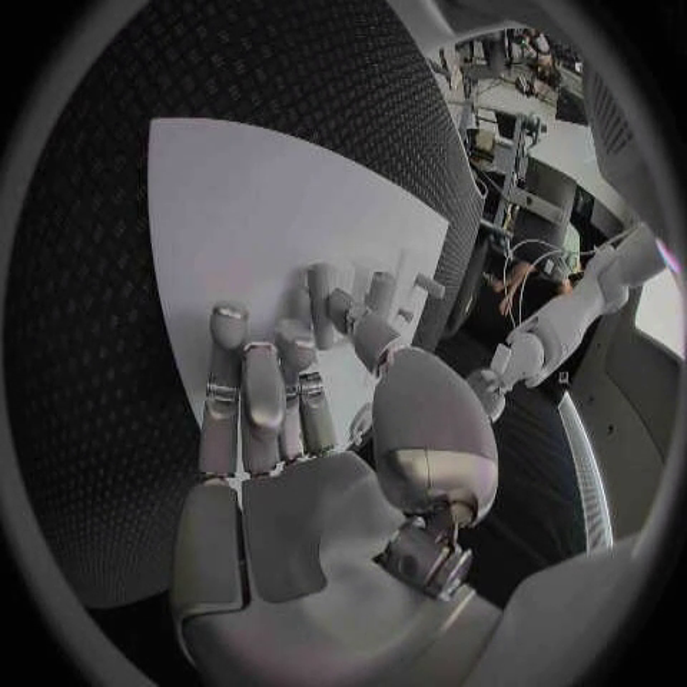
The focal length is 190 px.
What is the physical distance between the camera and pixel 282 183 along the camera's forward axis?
0.308 ft

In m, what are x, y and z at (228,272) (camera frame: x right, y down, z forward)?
(-0.061, -0.031, 0.095)

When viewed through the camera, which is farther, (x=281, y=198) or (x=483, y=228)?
(x=483, y=228)

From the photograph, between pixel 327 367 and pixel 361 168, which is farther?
pixel 327 367

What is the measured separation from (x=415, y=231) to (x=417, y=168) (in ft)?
0.203

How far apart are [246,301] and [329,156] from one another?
93 millimetres

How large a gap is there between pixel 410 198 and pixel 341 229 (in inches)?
4.06

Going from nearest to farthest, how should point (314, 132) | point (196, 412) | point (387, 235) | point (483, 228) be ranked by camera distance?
point (314, 132) < point (196, 412) < point (387, 235) < point (483, 228)

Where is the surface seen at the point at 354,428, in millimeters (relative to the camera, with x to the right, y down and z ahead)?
(30, 125, 331)

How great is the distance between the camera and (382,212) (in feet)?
0.526

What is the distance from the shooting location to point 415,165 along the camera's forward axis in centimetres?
16.8

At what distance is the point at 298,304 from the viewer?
141 mm

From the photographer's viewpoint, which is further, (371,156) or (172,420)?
(371,156)

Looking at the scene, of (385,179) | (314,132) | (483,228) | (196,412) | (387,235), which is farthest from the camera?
(483,228)

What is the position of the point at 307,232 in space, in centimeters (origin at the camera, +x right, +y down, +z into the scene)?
(-2.0, -5.8, 11.9)

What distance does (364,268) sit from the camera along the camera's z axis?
17.5 cm

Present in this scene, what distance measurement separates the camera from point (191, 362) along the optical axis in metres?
0.097

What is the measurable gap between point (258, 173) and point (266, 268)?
45mm

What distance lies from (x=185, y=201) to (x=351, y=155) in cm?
11.2

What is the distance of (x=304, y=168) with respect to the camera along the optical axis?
9.8 cm

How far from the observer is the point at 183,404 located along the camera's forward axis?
106mm

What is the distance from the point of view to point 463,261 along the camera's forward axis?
484mm

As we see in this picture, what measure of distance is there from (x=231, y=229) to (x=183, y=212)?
2.6cm
